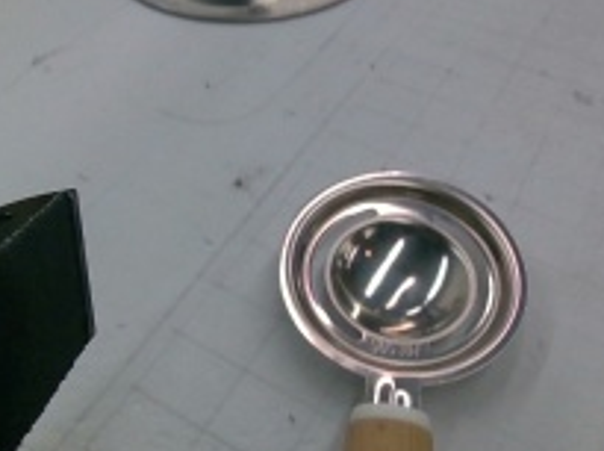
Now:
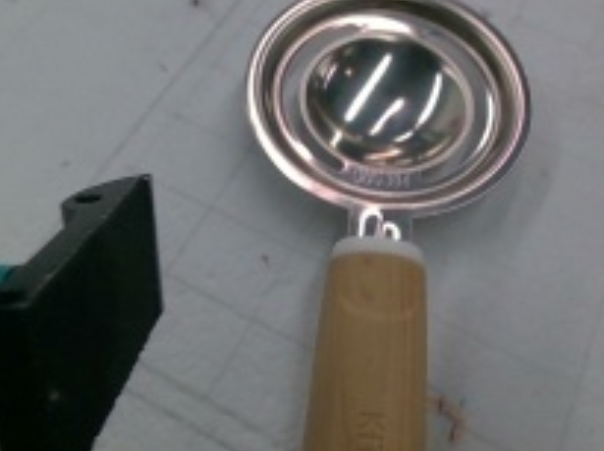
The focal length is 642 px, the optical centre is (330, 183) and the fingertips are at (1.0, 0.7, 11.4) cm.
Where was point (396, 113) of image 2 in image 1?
[408, 290]
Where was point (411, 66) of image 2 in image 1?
[422, 247]
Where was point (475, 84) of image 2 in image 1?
[478, 264]
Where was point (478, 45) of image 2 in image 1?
[481, 230]
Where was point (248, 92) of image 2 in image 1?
[281, 265]
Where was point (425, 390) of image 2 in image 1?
out of view
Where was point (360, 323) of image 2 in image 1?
out of view
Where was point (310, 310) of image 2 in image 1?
out of view
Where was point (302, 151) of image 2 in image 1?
[326, 322]
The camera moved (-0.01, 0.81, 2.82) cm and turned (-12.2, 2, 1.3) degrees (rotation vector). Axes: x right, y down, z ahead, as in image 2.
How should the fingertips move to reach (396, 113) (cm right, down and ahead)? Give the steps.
Same point in image 1: (408, 290)
Lens distortion: small
Corrected for the turn = (408, 290) rotated by (12.2, -2, -1.3) degrees = (385, 151)
Shift in y = 151 - 113 = 38 px
Pixels from centre = 151 - 183 = -32 px
Depth = (focal length * move down - pixels from centre * move ahead) / shift = (642 * 0.81 - (-32) * 2.82) / 38 = (520.02 - (-90.24)) / 38 = 610.26 / 38 = 16.1 cm
Right of the camera = (x - centre x) * depth / focal length = (396 - 330) * 16.1 / 642 = 1.7 cm
Down from the camera = (y - centre y) * depth / focal length = (113 - 183) * 16.1 / 642 = -1.8 cm
From the fingertips = (right, down, depth) - fingertips = (1.7, -1.8, 16.1) - (1.0, 0.7, 11.4) = (0.7, -2.5, 4.7) cm
Between the fingers? no
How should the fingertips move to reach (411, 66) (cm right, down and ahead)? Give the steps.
Same point in image 1: (422, 247)
Lens distortion: small
Corrected for the turn = (422, 247) rotated by (12.2, -2, -1.3) degrees = (399, 108)
Shift in y = 108 - 66 = 42 px
Pixels from centre = 108 - 183 = -75 px
Depth = (focal length * move down - pixels from centre * move ahead) / shift = (642 * 0.81 - (-75) * 2.82) / 42 = (520.02 - (-211.5)) / 42 = 731.52 / 42 = 17.4 cm
Right of the camera = (x - centre x) * depth / focal length = (411 - 330) * 17.4 / 642 = 2.2 cm
Down from the camera = (y - centre y) * depth / focal length = (66 - 183) * 17.4 / 642 = -3.2 cm
From the fingertips = (right, down, depth) - fingertips = (2.2, -3.2, 17.4) - (1.0, 0.7, 11.4) = (1.2, -3.9, 6.0) cm
Between the fingers? no
